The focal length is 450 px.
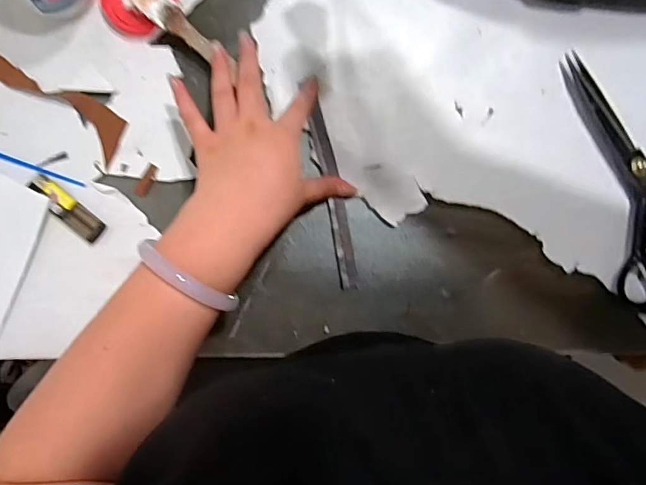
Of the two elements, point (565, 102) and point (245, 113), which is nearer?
point (245, 113)

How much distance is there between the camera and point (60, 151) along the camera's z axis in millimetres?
398

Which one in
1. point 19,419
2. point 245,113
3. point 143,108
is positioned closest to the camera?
point 19,419

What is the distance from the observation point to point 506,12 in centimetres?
44.7

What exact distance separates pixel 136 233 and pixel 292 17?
25.3cm

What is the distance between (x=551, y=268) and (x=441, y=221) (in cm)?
10.5

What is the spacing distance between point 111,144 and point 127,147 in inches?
0.68

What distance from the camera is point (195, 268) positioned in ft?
0.98

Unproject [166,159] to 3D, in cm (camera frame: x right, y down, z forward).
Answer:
(-14.9, -7.8, 40.9)

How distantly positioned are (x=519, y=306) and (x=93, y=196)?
0.41m

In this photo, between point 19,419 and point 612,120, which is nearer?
point 19,419

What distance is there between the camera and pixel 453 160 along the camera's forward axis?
1.418 feet

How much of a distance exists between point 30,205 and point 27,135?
0.07 metres

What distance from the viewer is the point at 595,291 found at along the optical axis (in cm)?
43.6

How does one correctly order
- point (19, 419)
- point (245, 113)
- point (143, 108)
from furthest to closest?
point (143, 108) > point (245, 113) > point (19, 419)

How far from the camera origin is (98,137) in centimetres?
40.4

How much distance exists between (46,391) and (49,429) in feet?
0.09

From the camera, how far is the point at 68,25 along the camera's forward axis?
40.3 cm

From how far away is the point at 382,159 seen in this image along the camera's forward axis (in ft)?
1.40

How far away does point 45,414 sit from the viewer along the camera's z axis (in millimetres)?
276

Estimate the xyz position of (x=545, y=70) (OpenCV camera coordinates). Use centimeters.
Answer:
(20.0, -15.6, 44.7)

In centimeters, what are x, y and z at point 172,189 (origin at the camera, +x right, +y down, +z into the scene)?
(-14.5, -5.1, 41.3)

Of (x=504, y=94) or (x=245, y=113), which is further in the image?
(x=504, y=94)
